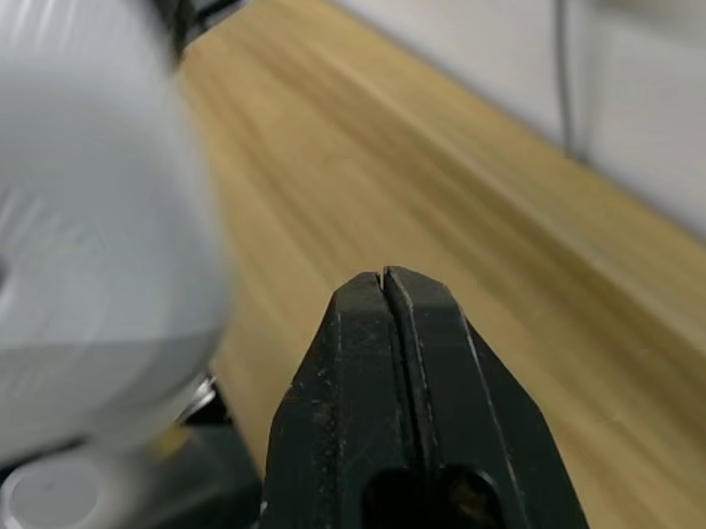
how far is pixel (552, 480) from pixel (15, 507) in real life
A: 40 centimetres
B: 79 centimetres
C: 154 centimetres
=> A
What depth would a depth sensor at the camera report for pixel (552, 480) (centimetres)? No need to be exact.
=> 6 centimetres
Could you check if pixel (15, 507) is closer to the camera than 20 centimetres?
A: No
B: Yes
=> A
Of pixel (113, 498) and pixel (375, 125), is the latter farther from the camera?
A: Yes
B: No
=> A
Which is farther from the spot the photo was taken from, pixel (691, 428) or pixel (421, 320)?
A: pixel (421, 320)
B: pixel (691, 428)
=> B
